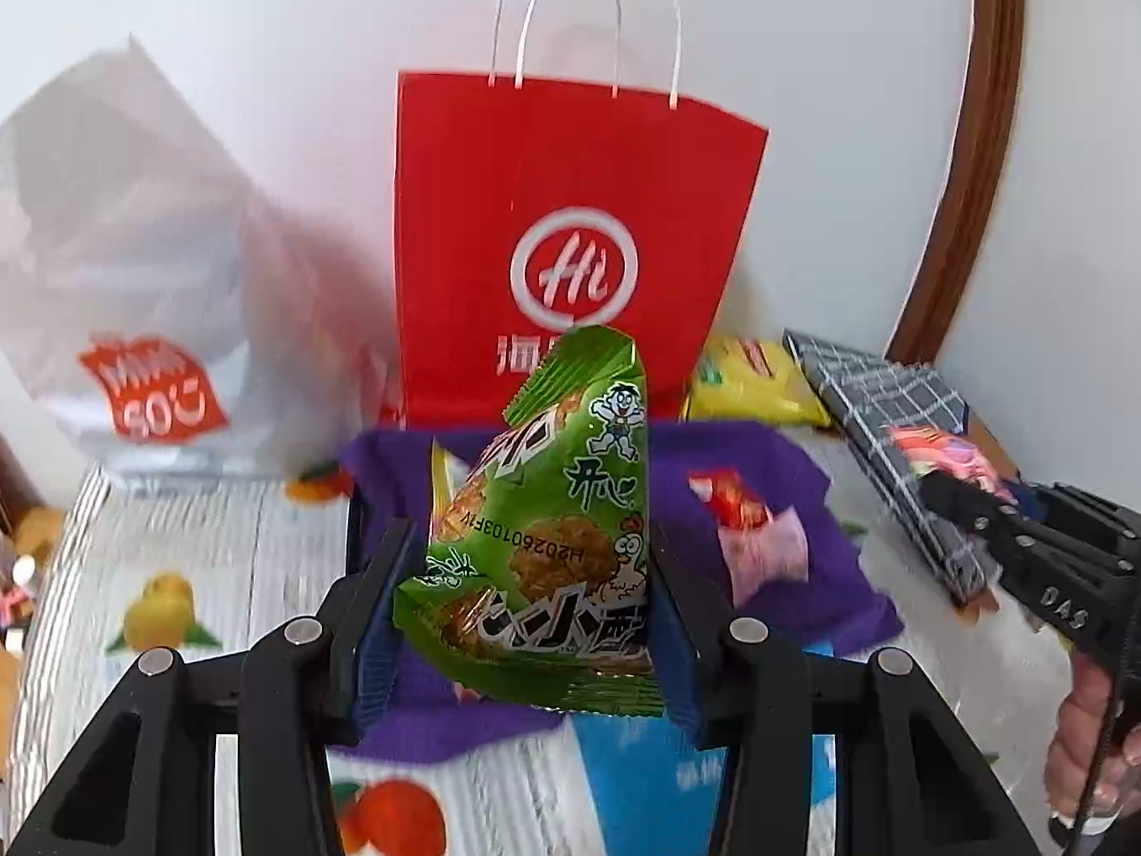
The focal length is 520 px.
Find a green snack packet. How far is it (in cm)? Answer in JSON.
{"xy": [525, 607], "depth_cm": 9.1}
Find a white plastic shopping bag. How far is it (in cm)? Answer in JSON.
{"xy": [156, 307], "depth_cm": 21.8}
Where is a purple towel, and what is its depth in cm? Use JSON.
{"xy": [423, 725], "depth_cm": 20.2}
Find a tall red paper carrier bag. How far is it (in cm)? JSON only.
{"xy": [549, 208], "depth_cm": 29.1}
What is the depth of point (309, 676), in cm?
6.9
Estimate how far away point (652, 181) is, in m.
0.286
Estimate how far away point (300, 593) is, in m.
0.282
